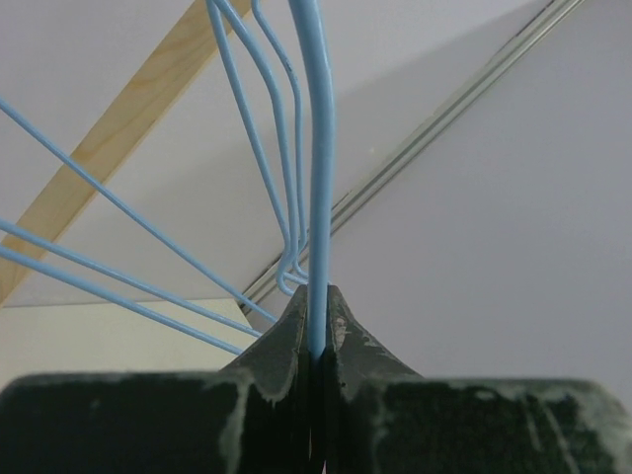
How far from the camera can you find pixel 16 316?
20.57 inches

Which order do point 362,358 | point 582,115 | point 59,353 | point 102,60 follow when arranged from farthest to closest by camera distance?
point 582,115 → point 59,353 → point 102,60 → point 362,358

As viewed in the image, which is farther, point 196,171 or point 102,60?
point 196,171

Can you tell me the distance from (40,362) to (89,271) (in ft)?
0.42

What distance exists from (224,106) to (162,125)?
7.5 cm

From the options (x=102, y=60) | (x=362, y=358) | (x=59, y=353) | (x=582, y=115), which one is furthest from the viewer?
(x=582, y=115)

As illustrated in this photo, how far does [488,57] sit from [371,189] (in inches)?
12.96

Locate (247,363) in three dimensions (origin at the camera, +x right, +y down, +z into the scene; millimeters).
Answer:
(-13, 24, 80)

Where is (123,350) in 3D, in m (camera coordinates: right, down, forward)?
(-0.272, 0.160, 0.606)

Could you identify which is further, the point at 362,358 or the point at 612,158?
the point at 612,158

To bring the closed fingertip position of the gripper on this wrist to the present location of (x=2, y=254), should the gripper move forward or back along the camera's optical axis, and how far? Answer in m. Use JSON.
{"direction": "forward", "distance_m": 0.121}

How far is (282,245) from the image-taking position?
889 millimetres

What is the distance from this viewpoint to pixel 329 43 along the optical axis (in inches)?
20.46

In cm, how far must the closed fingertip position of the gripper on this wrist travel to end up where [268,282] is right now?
79.4

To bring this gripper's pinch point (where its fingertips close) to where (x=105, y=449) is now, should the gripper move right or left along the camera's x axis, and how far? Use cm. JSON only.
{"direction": "left", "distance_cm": 1.6}

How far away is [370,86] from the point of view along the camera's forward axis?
0.64m

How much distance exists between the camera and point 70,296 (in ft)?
1.92

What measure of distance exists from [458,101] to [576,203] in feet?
0.93

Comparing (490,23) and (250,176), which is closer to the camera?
(250,176)

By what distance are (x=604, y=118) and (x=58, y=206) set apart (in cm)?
81.8

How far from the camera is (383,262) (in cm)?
85.0

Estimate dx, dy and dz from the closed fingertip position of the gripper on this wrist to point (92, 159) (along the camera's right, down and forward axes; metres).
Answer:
(-0.132, -0.065, 0.103)

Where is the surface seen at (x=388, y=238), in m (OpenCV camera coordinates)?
(0.145, 0.003, 0.852)

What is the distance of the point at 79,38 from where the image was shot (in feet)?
1.12

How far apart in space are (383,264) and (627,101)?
0.51 m

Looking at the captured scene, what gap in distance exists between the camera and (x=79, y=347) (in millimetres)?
557

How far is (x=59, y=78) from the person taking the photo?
35.7cm
